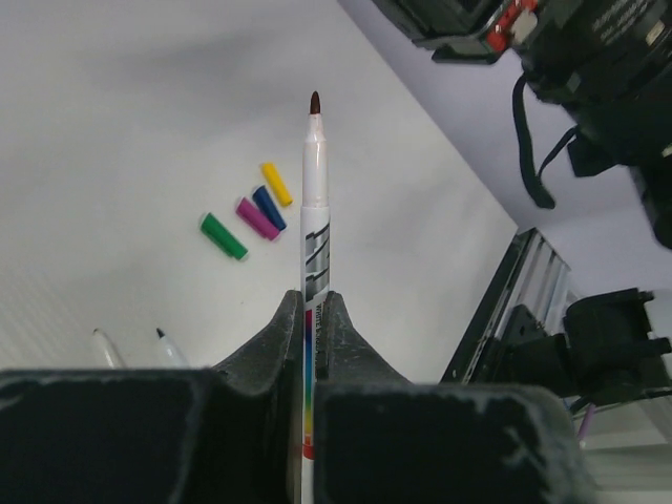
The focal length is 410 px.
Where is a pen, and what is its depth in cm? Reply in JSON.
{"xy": [316, 198], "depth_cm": 13.4}
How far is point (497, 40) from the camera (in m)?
0.141
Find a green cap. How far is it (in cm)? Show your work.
Position in the image: (213, 230)
Endpoints: (203, 219), (243, 259)
Apparent span = sqrt((243 - 203)^2 + (259 - 219)^2) = 57 px
Physical span: about 4.1 cm
Distance from the camera = focal length * physical span / apparent span = 410 * 4.1 / 57 = 29.5 cm
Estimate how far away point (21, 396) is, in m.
0.034
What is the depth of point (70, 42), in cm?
31.6
